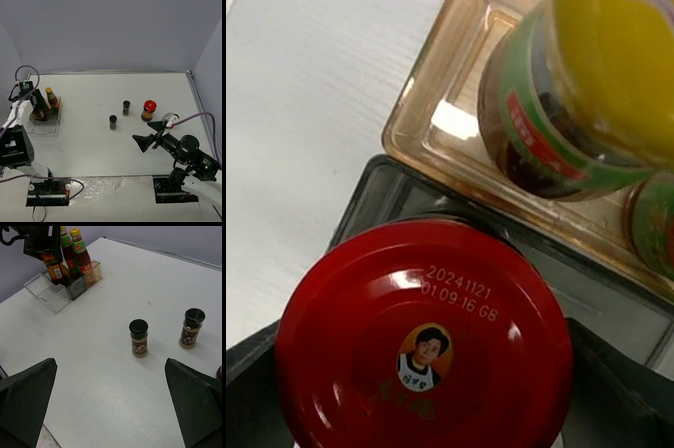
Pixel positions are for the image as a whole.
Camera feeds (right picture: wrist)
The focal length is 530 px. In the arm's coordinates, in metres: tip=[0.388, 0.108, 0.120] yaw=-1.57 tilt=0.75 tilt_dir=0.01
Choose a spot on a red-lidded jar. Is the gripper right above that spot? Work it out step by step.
Red-lidded jar: pixel (423, 361)
Where the gripper would land: (431, 328)
Error right in the picture ≈ 0.000 m
Error up in the picture ≈ 0.003 m
Picture right, in the arm's axes = (cos(yaw), sin(yaw)) = (cos(-1.57), sin(-1.57)) = (0.001, -1.000)
Picture up, in the arm's axes = (-sin(yaw), cos(yaw)) = (1.000, 0.001)
Move = error right · picture right + error up · picture up = 0.000 · (0.001, -1.000) + 0.003 · (1.000, 0.001) = (0.003, 0.000) m
Goal = tip + move = (0.388, 0.108) + (0.003, 0.000) = (0.391, 0.108) m
Length of the move = √(0.003² + 0.000²) = 0.003 m
Lined up (within 0.02 m)? 0.003 < 0.02, so yes
